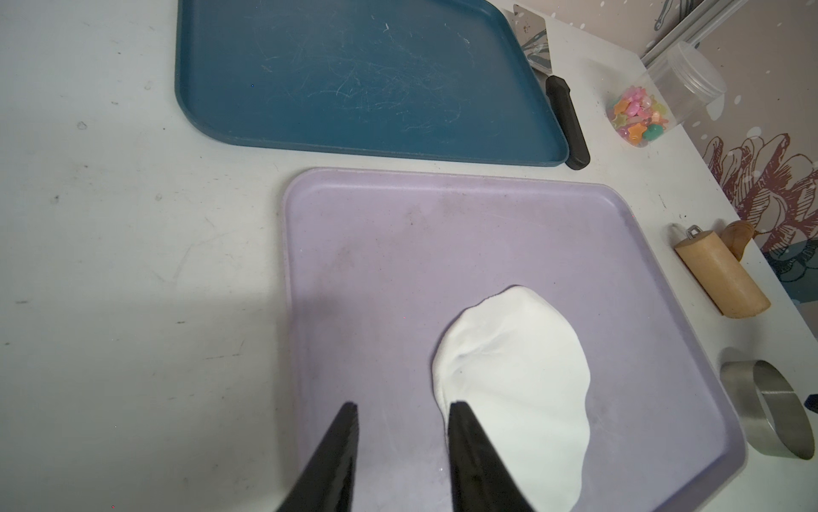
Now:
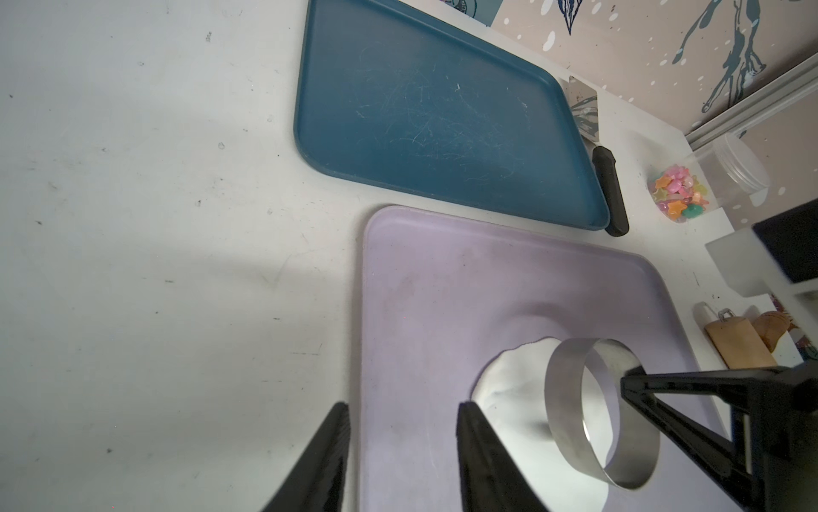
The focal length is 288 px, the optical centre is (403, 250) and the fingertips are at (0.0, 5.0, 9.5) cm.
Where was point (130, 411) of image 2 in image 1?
out of view
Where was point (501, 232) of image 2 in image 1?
[451, 181]
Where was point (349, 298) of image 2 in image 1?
[274, 282]
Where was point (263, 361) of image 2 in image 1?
[167, 375]
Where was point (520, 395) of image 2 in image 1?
[487, 353]
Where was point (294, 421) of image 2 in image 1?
[216, 436]
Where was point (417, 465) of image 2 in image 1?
[375, 453]
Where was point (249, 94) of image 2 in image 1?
[116, 58]
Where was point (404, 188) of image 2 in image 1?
[330, 147]
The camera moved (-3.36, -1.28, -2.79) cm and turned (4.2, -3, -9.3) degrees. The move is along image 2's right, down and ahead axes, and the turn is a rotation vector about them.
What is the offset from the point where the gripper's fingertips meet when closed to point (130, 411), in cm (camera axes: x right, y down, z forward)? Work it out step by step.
In image 1: out of view, so can't triangulate
Depth by eye ≈ 14.1 cm
Right of the camera ≈ -13.5 cm
Down from the camera ≈ 7.5 cm
Offset = (right, down, depth) - fingertips = (-13.5, 7.5, 14.1) - (0.0, 5.0, 9.5) = (-13.5, 2.5, 4.6) cm
Would the fingertips close on that exact spot? no
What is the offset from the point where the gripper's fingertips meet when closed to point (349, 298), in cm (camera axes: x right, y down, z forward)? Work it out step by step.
In image 1: (274, 282)
Lens distortion: small
Without the rotation = (274, 282) rotated by (-4.2, 3, 9.3) degrees = (286, 283)
Parallax in x = 286 - 349 = -63 px
Pixels from centre = 286 - 403 = -117 px
Depth = (focal length × move right - pixels from centre × move ahead) / parallax = (288 × (-3.36) - (-117) × (-2.79)) / (-63) = (-967.68 - 326.43) / (-63) = -1294.11 / (-63) = 20.5 cm
Right of the camera ≈ -3.8 cm
Down from the camera ≈ 3.2 cm
Offset = (right, down, depth) - fingertips = (-3.8, 3.2, 20.5) - (0.0, 5.0, 9.5) = (-3.8, -1.8, 11.0) cm
Would the fingertips close on that exact spot? no
